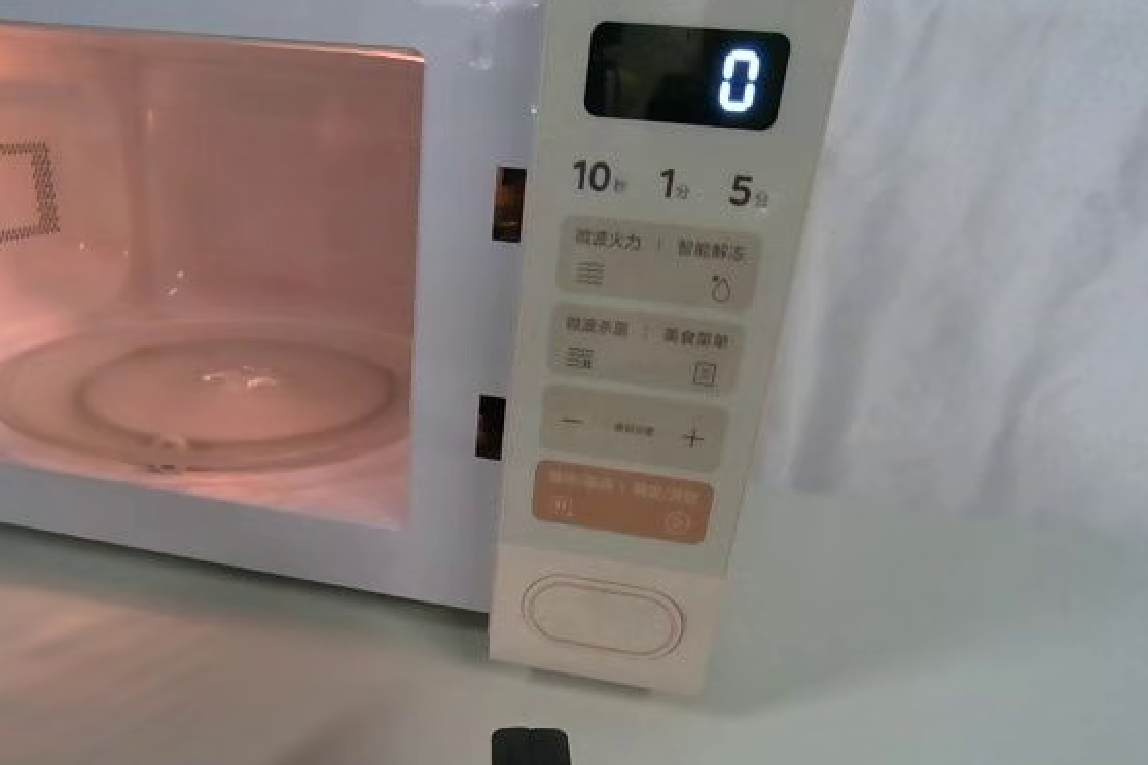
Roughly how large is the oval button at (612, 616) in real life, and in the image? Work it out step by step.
True span: about 5.8 cm
Edge pixels: (523, 600), (682, 630)
Apparent span = sqrt((682 - 523)^2 + (630 - 600)^2) = 162 px
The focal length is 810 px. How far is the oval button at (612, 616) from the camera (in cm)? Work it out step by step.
Depth = focal length * true span / apparent span = 810 * 5.8 / 162 = 29.0 cm
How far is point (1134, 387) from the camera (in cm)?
52.4
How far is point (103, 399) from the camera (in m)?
0.419
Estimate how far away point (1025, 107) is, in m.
0.484
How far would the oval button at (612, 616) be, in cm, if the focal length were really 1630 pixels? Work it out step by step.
Depth = focal length * true span / apparent span = 1630 * 5.8 / 162 = 58.4 cm
